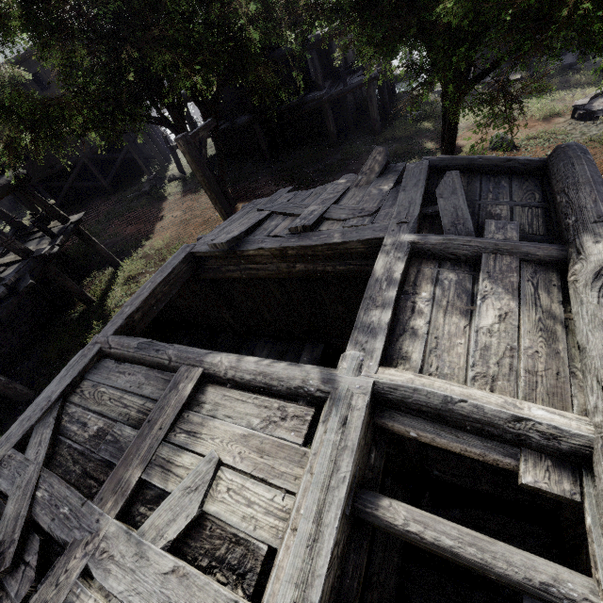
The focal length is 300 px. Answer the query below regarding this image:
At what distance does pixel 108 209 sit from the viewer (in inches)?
856

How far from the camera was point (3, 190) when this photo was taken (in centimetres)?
1080

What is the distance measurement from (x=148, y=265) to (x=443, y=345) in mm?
13644

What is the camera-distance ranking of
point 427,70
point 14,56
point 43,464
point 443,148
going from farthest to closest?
point 14,56, point 443,148, point 427,70, point 43,464

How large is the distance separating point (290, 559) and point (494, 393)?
220 centimetres

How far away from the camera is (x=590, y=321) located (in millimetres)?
2816

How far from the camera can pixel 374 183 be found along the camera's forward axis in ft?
20.4

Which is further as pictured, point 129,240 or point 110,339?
point 129,240

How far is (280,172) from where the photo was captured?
17.1 m

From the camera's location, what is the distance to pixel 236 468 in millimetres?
2936

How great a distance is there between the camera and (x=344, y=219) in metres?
5.11

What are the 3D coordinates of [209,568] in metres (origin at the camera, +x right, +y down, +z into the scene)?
(-0.75, 2.18, 2.46)

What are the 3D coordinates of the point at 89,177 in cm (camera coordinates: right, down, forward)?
(-1764, -1033, 2514)

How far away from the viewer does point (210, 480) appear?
2.87m

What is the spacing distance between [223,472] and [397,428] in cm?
173

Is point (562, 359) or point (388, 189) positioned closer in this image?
point (562, 359)

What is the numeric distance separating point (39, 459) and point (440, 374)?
4.93 metres

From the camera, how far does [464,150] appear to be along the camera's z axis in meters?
12.4

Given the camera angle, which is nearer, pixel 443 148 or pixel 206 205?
pixel 443 148

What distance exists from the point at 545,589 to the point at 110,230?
2262cm

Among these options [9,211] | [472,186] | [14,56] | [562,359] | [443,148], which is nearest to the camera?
[562,359]

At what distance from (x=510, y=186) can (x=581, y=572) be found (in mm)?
4880

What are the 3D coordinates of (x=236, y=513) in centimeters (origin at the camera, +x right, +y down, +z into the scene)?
(-57, 186, 265)
